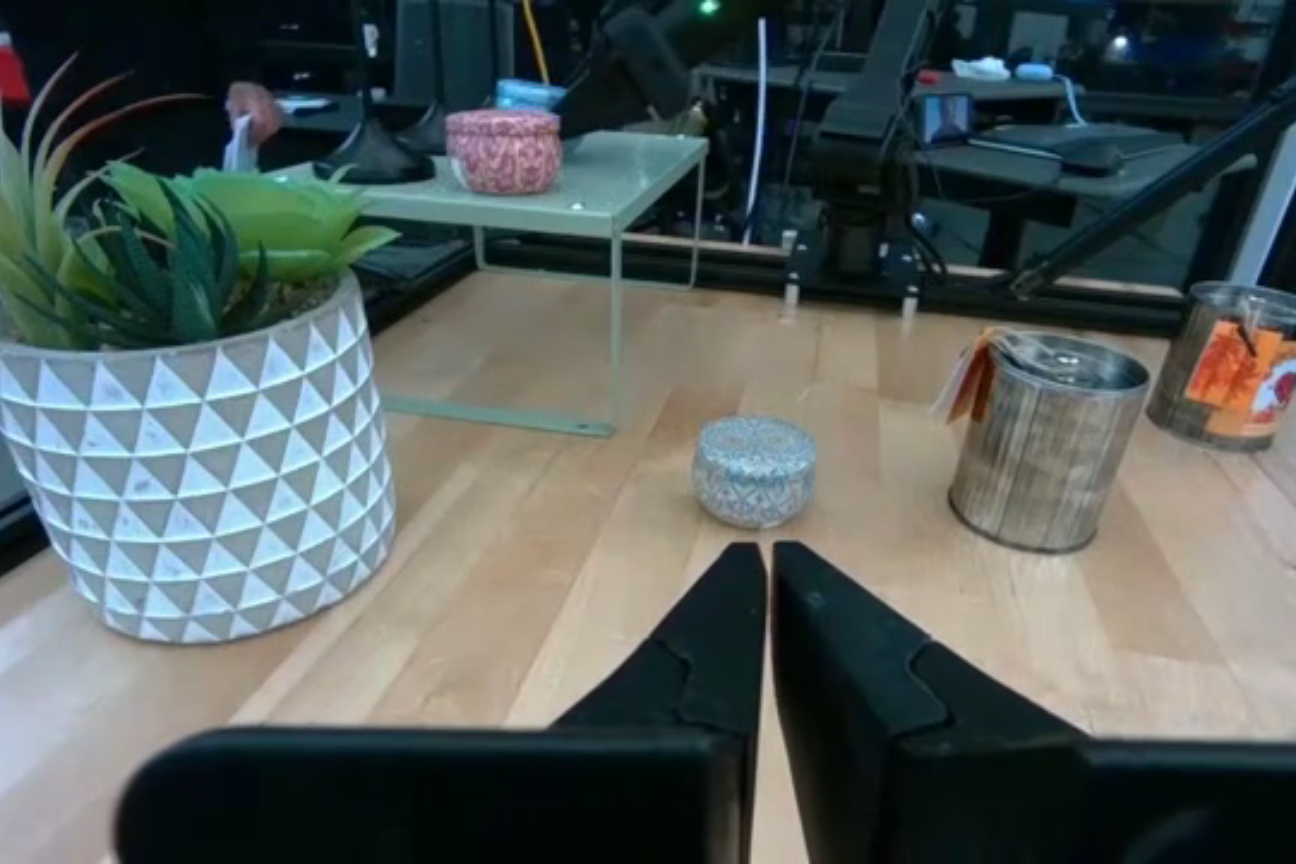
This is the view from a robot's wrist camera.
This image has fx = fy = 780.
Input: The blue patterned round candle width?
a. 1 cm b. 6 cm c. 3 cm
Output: b.
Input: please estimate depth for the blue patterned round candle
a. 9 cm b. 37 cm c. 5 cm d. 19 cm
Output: b.
